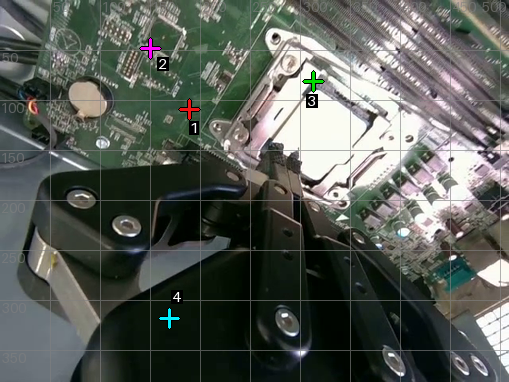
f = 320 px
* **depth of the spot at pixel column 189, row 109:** 17 cm
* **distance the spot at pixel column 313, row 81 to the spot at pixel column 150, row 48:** 8 cm
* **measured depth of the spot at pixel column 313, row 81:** 16 cm
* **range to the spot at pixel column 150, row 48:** 16 cm
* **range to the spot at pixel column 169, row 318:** 6 cm
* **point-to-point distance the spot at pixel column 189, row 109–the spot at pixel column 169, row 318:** 13 cm
